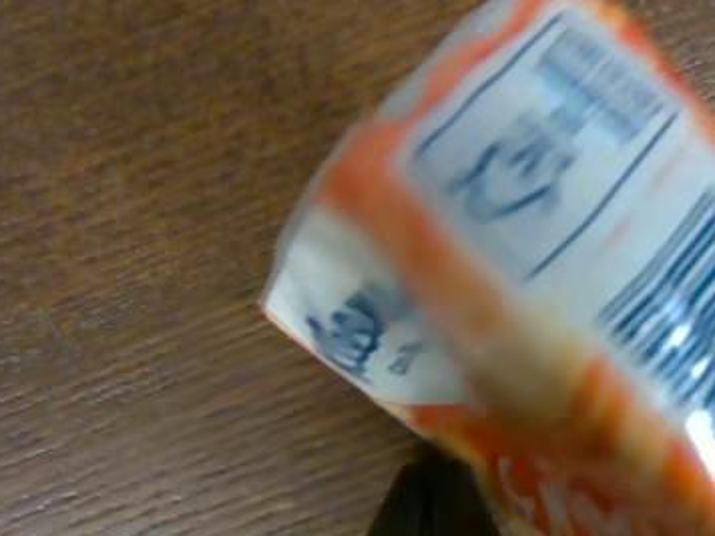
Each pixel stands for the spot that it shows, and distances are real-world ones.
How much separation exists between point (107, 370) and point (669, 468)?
0.258 ft

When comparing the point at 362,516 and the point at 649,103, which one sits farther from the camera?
the point at 362,516

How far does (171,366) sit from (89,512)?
26 millimetres

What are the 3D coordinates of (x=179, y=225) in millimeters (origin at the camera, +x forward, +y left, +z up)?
(97, 25, 6)

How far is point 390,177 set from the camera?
76mm

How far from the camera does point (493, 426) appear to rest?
0.265 feet

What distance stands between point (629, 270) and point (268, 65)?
0.184ft

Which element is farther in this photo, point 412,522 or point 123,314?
point 123,314

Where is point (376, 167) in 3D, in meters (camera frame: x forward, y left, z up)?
(0.077, -0.002, 0.012)

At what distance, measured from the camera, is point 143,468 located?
102 millimetres

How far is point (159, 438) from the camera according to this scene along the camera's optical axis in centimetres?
10.1

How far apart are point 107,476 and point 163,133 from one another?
0.05 meters

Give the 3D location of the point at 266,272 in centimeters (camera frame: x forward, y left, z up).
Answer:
(9.6, 1.3, -0.1)

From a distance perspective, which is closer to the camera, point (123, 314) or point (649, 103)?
point (649, 103)

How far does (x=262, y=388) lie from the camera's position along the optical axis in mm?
99

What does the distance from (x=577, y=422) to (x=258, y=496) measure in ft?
0.17

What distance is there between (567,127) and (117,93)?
6.2 cm

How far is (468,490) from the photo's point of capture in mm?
81

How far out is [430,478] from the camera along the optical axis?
86 millimetres

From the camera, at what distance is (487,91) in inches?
3.02

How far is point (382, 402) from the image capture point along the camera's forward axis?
0.09m
